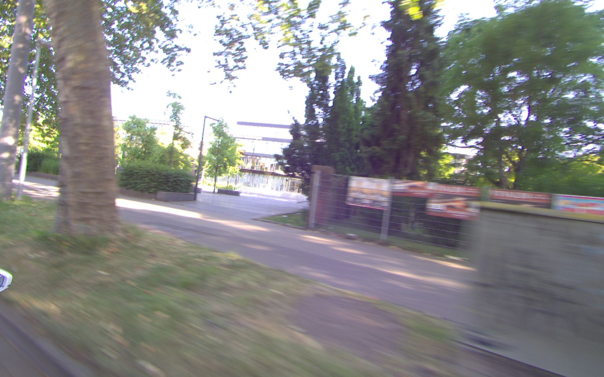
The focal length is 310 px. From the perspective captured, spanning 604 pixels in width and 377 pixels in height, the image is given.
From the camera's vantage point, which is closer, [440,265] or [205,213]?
[440,265]

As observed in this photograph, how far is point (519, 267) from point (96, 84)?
18.1 feet

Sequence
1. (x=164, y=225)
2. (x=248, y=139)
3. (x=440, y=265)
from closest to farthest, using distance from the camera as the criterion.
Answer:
(x=440, y=265) < (x=164, y=225) < (x=248, y=139)

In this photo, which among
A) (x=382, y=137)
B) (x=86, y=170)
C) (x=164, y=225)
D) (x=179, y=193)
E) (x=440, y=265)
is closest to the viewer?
(x=86, y=170)

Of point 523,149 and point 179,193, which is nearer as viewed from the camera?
point 523,149

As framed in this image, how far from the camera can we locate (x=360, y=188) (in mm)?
9685

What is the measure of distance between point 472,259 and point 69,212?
506 cm

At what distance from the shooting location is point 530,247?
7.91 ft

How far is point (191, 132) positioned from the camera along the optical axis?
1015 inches

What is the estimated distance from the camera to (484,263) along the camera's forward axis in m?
2.56

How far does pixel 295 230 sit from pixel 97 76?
22.8 ft

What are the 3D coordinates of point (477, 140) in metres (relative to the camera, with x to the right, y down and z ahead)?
(5.80, -1.81, 10.34)

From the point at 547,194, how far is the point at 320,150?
12.0 metres

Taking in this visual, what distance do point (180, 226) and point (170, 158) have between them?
761 inches

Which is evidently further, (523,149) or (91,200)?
(523,149)

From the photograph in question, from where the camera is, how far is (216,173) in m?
31.2

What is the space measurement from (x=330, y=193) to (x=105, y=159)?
9.99 meters

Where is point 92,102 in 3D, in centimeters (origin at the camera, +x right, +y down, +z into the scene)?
(-303, -130, 446)

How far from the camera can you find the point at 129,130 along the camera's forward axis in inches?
1369

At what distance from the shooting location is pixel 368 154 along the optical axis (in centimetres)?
1355

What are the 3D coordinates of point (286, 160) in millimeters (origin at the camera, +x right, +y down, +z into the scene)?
(-944, -1910, 17028)

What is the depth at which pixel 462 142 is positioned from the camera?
10580 millimetres

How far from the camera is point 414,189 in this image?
8834 mm
